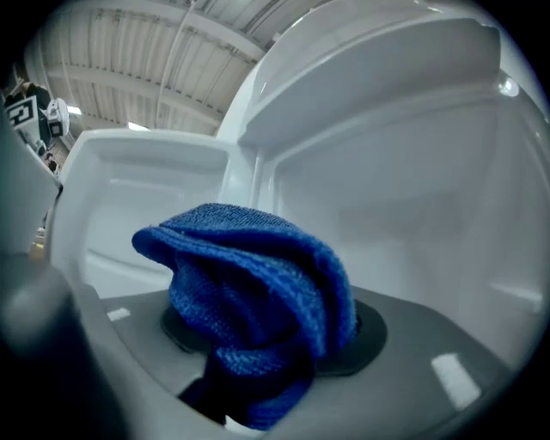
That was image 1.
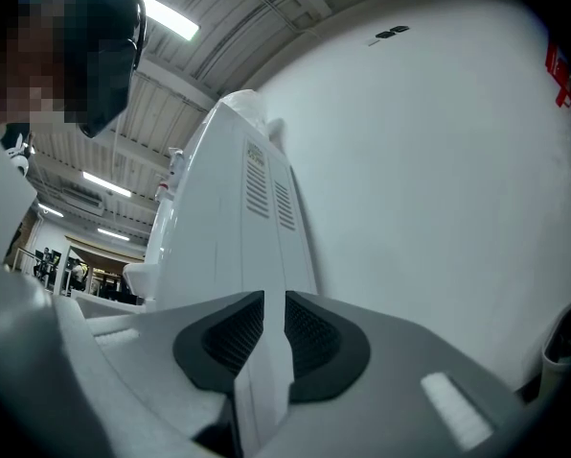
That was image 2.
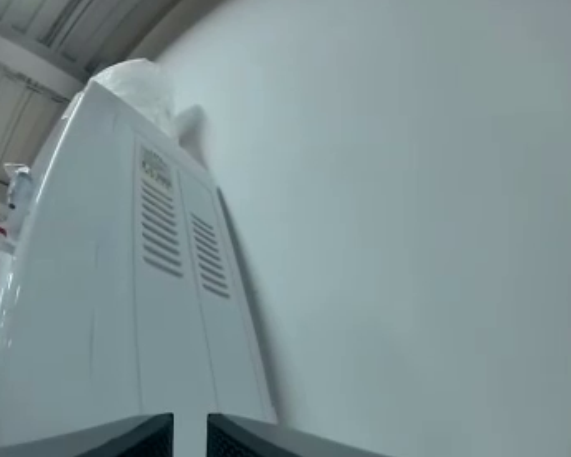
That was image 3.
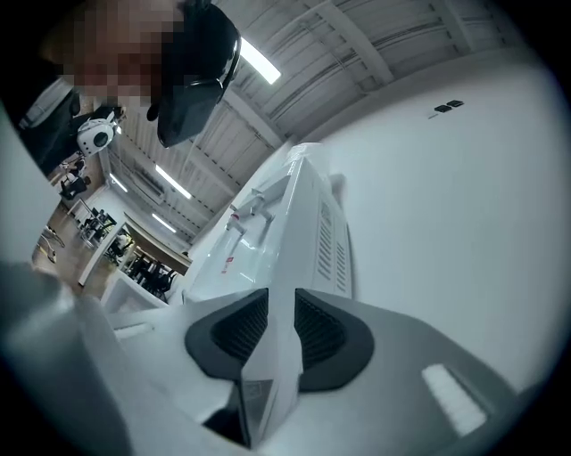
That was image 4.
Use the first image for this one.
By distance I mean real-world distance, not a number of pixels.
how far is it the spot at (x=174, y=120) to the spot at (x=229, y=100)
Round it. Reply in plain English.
The straight-line distance between the spot at (x=174, y=120) and the spot at (x=229, y=100) is 1.4m.
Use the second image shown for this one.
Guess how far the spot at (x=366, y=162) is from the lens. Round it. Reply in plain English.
From the look of it, the spot at (x=366, y=162) is 0.3m from the camera.
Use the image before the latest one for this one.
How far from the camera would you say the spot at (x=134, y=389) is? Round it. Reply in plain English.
Measured from the camera, the spot at (x=134, y=389) is 0.1m away.
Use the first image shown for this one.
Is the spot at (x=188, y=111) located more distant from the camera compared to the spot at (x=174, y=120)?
no
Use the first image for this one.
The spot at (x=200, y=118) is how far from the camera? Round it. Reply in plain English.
The spot at (x=200, y=118) appears at a camera distance of 2.0m.
